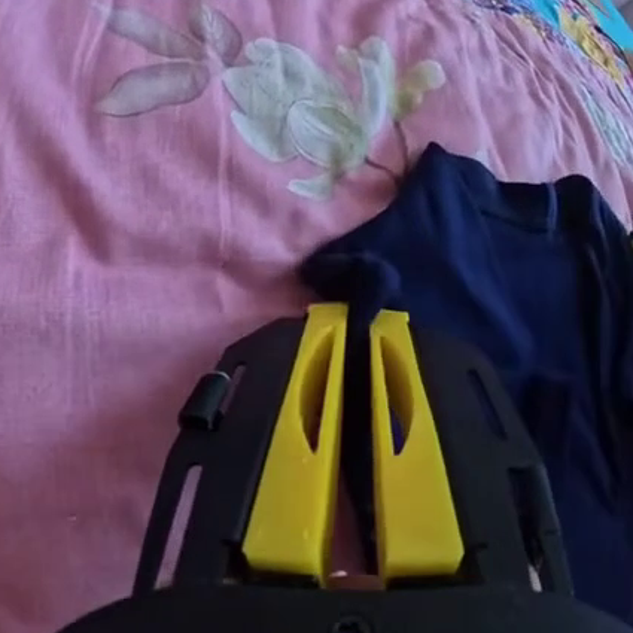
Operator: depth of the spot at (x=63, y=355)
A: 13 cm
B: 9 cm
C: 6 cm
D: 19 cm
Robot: A
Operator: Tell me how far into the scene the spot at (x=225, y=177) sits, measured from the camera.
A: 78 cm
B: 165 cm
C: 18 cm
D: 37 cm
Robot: C
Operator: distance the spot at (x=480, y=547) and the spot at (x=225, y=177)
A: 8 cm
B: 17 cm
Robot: B
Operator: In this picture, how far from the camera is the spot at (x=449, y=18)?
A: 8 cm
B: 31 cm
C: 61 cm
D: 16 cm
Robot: B
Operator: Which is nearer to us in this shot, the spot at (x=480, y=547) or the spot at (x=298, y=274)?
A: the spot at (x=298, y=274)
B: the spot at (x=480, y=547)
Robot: B
